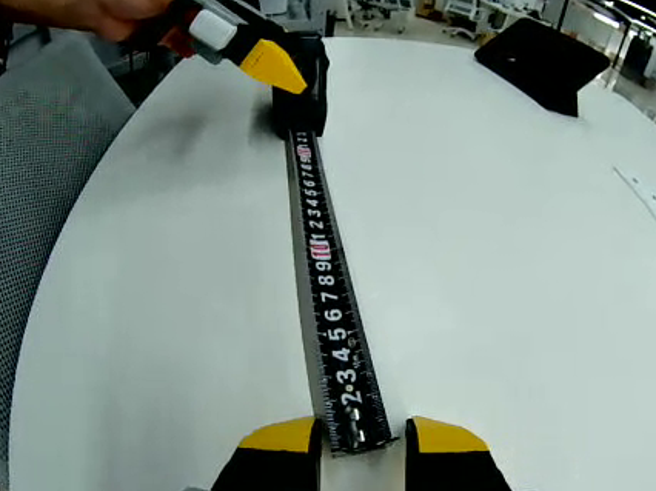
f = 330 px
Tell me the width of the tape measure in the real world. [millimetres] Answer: 25
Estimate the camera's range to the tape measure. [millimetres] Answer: 108
